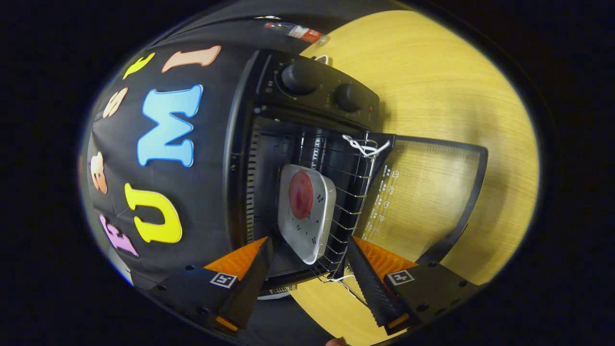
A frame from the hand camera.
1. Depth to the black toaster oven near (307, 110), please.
13.4 cm.
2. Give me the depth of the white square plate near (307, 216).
20.3 cm, roughly.
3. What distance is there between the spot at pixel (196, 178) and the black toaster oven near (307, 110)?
About 54.8 cm apart.
